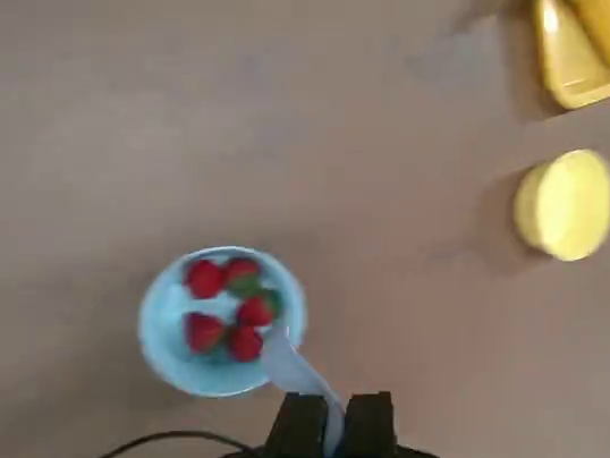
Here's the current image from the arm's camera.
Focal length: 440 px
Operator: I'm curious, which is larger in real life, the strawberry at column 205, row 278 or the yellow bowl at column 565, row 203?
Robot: the yellow bowl
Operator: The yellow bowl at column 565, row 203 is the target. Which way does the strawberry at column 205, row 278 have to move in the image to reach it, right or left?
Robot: right
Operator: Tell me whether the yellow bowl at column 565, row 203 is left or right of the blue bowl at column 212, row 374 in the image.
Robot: right
